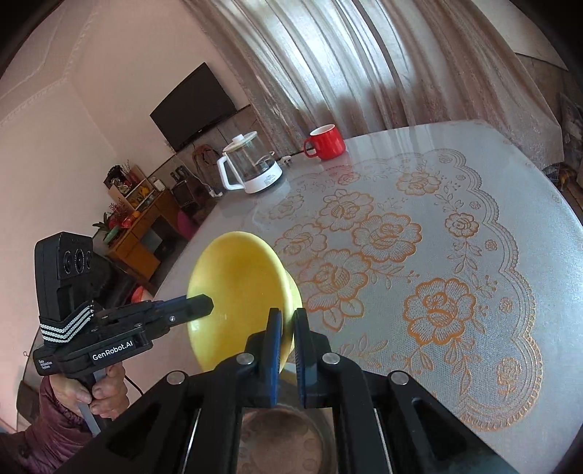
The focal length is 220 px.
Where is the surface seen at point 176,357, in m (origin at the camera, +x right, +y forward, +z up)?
(-0.202, 0.344, -0.188)

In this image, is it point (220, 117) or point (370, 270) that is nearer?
point (370, 270)

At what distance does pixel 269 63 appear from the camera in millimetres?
1241

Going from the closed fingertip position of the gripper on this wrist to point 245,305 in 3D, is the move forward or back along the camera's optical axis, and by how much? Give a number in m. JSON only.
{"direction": "forward", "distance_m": 0.052}

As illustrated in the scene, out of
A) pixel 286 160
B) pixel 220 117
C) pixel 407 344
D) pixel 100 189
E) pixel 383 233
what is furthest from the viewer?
pixel 100 189

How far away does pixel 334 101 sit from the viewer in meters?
1.365

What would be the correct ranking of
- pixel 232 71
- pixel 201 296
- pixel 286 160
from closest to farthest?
pixel 201 296
pixel 286 160
pixel 232 71

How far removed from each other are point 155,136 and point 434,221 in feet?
9.476

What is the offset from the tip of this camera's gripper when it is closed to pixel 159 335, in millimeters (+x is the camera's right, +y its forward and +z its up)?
(-99, 15, -26)

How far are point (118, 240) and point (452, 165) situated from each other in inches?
117.66

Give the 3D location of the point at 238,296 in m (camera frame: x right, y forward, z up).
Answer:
(-0.040, 0.184, -0.036)

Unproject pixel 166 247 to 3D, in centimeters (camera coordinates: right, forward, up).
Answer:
(-172.2, 289.5, 11.2)

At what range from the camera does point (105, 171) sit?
89.31 inches

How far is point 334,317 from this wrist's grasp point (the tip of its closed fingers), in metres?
0.159

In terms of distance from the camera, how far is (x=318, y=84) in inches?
50.95

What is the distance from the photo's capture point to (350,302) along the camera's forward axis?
273 mm

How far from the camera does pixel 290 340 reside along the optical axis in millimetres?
115

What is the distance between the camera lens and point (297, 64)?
1205 millimetres

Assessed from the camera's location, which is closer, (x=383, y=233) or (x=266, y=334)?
(x=266, y=334)

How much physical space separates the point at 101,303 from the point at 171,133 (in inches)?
83.65

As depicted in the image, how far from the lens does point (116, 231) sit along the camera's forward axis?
7.268 feet

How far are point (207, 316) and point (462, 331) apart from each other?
258 mm

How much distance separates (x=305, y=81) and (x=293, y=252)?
1.580 m

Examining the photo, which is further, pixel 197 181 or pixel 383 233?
pixel 197 181

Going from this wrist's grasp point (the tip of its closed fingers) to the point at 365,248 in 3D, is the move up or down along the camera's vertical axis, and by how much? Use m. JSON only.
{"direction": "up", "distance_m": 0.047}

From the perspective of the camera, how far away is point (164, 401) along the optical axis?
0.052 m

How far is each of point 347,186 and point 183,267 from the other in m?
0.464
